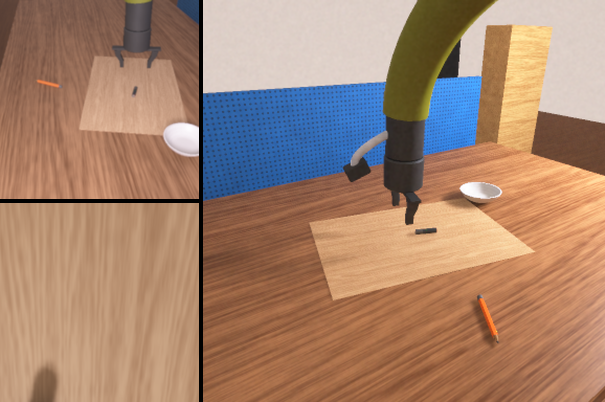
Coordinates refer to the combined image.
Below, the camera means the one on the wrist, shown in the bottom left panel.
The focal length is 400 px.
**Question:** Estimate the real-world distance between the spot at pixel (0, 223) and the spot at pixel (84, 324).
a. 5 centimeters
b. 3 centimeters
c. 8 centimeters
d. 2 centimeters
**Answer:** a. 5 centimeters

**Question:** nearer the camera? the spot at pixel (0, 223) or the spot at pixel (84, 324)
a. the spot at pixel (84, 324)
b. the spot at pixel (0, 223)
**Answer:** b. the spot at pixel (0, 223)

**Question:** Could you estimate how far the spot at pixel (141, 296) is from the camera?
a. 16 centimeters
b. 23 centimeters
**Answer:** a. 16 centimeters

**Question:** From where this photo was taken, how far away is the spot at pixel (162, 227)?
a. 83 centimeters
b. 15 centimeters
c. 47 centimeters
d. 27 centimeters
**Answer:** b. 15 centimeters

**Question:** Measure how far the spot at pixel (162, 227) and the spot at pixel (141, 296) are from each other.
a. 1 centimeter
b. 3 centimeters
**Answer:** b. 3 centimeters

